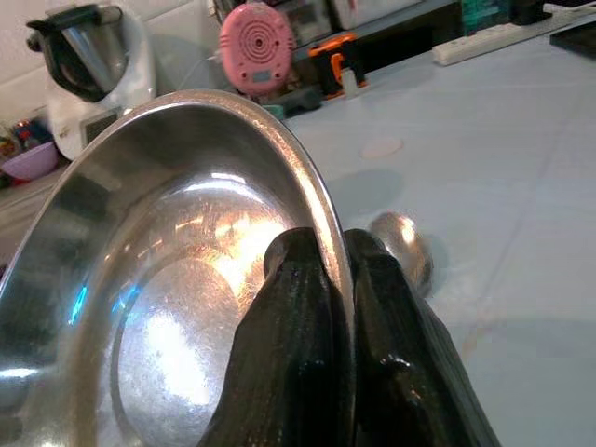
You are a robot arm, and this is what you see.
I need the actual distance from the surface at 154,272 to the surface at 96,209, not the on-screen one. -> 3.7 cm
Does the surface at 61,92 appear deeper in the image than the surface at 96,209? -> yep
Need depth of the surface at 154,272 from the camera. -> 16.1 cm
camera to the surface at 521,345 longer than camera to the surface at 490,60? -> nope
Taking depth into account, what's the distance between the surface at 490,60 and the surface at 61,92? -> 90.5 cm
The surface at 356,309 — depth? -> 6.9 cm
